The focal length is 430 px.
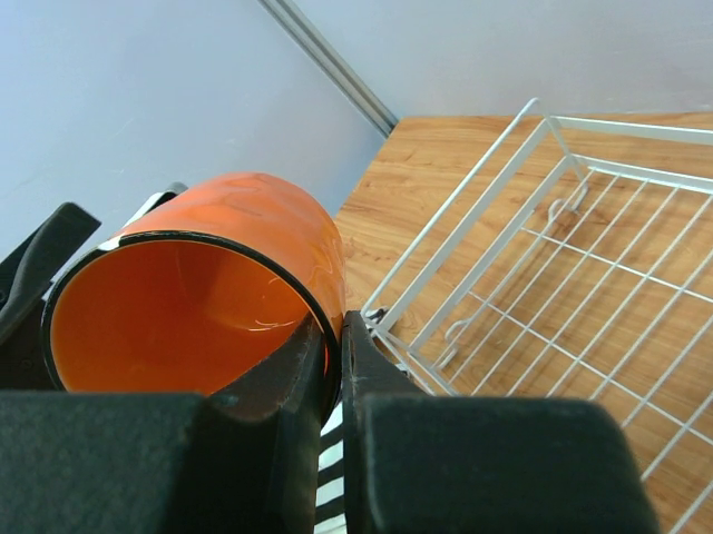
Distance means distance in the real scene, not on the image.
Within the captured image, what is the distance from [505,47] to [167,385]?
1.703 ft

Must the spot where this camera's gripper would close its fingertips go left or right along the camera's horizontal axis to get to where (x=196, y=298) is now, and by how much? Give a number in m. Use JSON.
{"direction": "left", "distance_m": 0.058}

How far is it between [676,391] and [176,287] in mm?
357

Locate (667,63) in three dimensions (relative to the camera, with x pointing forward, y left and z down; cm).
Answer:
(39.9, -29.3, -18.7)

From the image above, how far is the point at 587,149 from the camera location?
0.488 m

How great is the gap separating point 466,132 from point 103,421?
0.683 metres

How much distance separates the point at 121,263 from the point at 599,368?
1.225ft

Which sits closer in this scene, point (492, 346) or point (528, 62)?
point (492, 346)

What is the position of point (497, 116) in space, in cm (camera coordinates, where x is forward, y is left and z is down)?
(62.4, -20.9, -21.4)

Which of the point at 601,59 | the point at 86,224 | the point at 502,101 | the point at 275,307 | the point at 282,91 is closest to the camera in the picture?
the point at 275,307

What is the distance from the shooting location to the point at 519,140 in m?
0.568

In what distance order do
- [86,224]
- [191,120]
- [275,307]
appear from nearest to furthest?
[275,307] < [86,224] < [191,120]

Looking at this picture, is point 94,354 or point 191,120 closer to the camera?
point 94,354

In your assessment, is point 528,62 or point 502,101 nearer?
point 528,62

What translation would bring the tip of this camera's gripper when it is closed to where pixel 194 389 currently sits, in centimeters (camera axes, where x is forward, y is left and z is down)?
(0.9, 5.2, 2.7)

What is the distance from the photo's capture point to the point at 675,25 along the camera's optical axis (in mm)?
366

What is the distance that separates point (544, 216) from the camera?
48.3cm

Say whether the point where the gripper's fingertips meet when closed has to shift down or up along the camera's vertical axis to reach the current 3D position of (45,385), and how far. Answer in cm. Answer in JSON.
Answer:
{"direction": "down", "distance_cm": 4.4}

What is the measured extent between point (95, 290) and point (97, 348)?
0.020 meters

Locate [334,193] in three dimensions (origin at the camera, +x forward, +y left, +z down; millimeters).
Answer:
(834, 35, -137)

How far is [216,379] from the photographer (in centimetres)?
16.5

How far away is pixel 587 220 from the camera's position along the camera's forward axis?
0.443 meters

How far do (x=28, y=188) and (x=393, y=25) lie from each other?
1.809 ft

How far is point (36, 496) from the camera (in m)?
0.029

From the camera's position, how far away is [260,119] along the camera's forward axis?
72.7cm

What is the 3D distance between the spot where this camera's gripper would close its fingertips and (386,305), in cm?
43.7

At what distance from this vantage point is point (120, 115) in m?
0.625
